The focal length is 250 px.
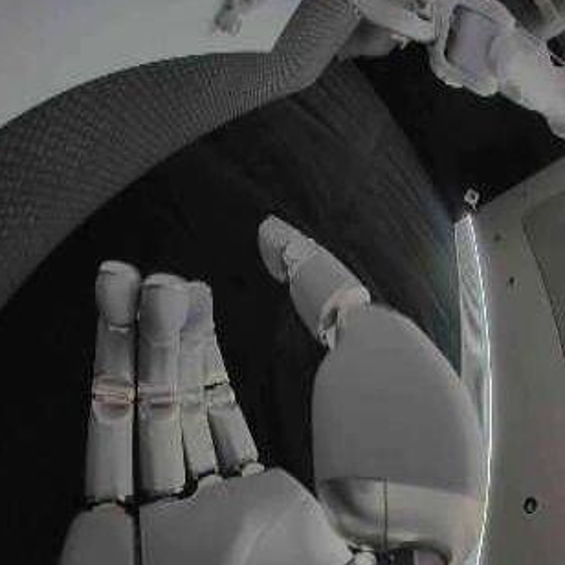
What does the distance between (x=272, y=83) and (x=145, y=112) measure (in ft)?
1.104

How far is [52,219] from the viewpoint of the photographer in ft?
0.558

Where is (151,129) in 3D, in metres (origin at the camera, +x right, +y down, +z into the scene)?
(-0.144, -0.145, 0.243)

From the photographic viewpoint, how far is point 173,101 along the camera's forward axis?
0.796 ft

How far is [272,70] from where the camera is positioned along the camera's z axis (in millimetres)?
412

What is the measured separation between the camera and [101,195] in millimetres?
232

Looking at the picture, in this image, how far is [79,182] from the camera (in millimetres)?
182

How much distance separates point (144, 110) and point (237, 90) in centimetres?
20.2

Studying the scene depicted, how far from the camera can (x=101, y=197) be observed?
23.2 centimetres

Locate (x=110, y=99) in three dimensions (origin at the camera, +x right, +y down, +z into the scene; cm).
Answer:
(-13.7, -12.8, 15.8)

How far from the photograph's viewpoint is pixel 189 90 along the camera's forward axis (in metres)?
0.255

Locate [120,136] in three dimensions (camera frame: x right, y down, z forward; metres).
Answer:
(-0.156, -0.122, 0.201)

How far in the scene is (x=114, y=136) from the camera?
19.3 cm

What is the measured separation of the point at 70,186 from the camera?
173 mm
